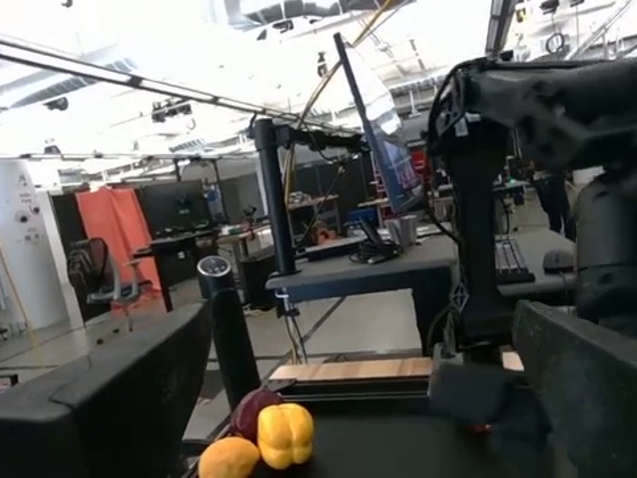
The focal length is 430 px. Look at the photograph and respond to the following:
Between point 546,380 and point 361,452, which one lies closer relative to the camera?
point 546,380

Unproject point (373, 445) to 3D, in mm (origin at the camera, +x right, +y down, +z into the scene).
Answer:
(73, 275, 567)

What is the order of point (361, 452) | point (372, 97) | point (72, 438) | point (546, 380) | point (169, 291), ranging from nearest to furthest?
point (72, 438), point (546, 380), point (361, 452), point (372, 97), point (169, 291)

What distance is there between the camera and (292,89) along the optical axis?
527.9 centimetres

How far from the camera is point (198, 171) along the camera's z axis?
5.48 m

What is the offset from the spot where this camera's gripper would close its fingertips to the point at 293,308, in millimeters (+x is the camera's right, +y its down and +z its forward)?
(-76, 161, 1009)

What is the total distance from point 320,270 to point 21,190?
17.778 feet

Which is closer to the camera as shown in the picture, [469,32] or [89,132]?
[469,32]

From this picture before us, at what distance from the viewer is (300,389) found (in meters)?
0.75

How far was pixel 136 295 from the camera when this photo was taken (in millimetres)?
4627

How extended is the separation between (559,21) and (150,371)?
611.6cm

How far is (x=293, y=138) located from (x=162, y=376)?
1083 millimetres

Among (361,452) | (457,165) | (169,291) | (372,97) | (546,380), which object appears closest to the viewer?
(546,380)

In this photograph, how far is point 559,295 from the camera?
34.50 inches

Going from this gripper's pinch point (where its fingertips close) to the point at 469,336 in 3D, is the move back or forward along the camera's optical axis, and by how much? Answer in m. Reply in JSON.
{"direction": "forward", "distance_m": 0.459}

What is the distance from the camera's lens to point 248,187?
5.49 m

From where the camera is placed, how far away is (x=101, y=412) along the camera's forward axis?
2.47 inches

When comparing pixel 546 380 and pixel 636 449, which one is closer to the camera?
pixel 636 449

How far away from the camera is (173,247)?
14.779ft

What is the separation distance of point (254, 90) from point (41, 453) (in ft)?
18.13

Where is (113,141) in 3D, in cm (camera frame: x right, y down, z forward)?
(-256.8, -122.3, 540.9)

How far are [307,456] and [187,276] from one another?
4596 mm

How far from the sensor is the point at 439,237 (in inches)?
46.49

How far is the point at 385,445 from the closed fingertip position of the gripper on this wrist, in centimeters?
52.3

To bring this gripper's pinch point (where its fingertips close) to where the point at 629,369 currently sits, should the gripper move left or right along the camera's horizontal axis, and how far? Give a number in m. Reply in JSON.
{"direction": "right", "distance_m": 0.039}

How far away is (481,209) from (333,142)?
0.80 m

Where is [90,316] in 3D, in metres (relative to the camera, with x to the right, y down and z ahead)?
(-2.579, 0.880, 4.877)
